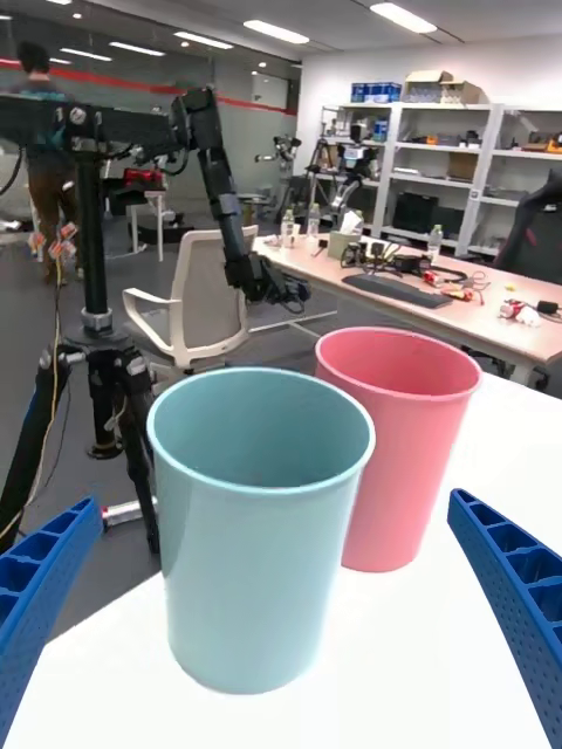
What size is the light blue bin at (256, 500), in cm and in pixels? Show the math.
True size ≈ 26.6 cm
Edges: (254, 367), (286, 683)
Size in the image = sqrt((286 - 254)^2 + (683 - 367)^2) = 318 px
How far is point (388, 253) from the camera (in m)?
2.448
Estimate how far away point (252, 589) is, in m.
0.306
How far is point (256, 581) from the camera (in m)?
0.302
